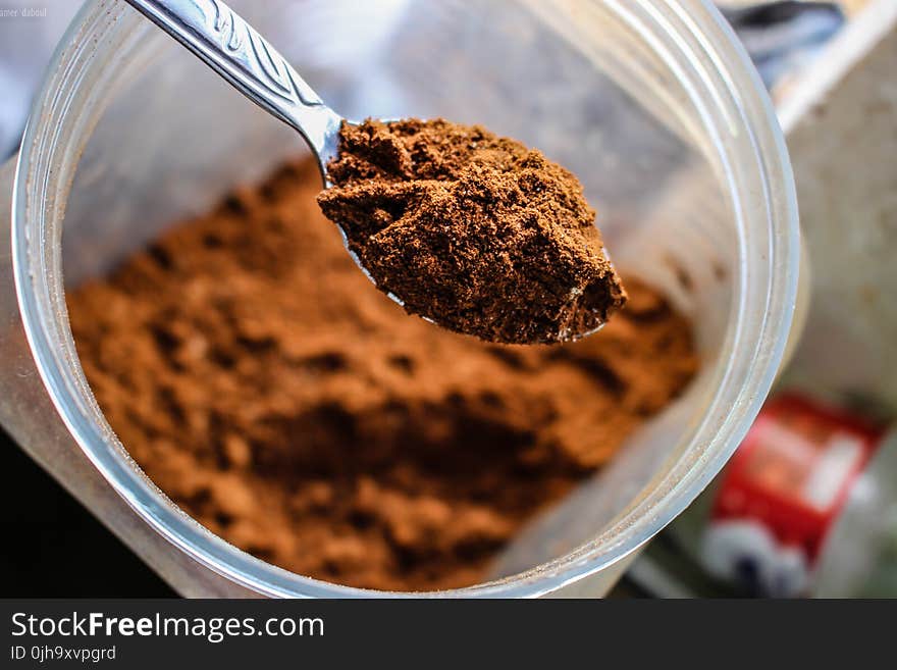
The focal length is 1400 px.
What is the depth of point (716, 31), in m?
0.18
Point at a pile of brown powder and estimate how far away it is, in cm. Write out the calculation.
Position in the image: (350, 397)
Edges: (74, 336), (610, 453)
Size in the image = √((610 − 74)² + (453 − 336)²) = 549 px
Physical size ≈ 8.5 cm
Depth = focal length × physical size / size in the image = 1400 × 8.5 / 549 = 21.7 cm
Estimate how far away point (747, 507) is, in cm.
23.0
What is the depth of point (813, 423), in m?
0.24
